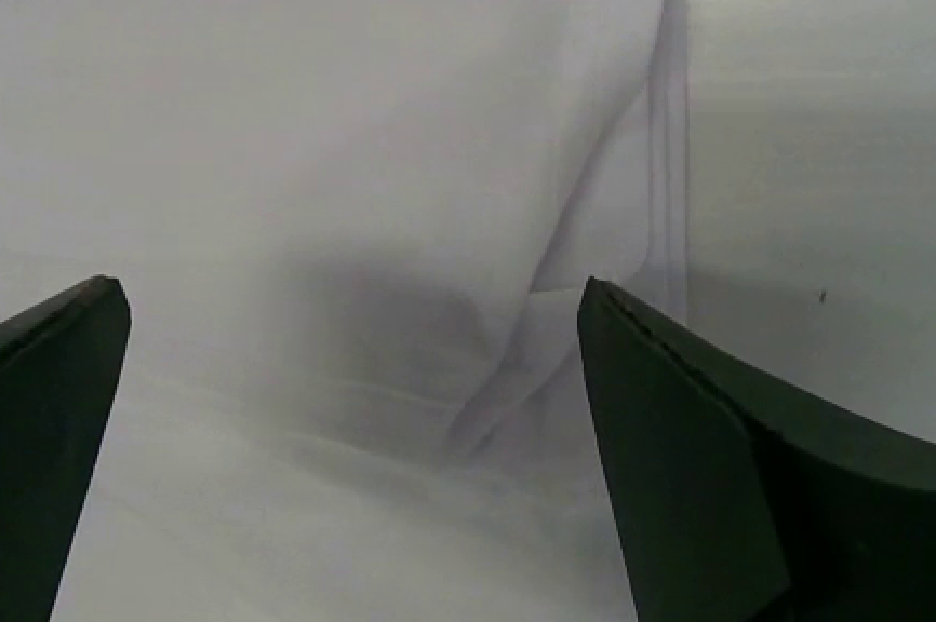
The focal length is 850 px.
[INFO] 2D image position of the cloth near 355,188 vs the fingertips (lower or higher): higher
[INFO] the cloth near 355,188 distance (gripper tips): 0.07m
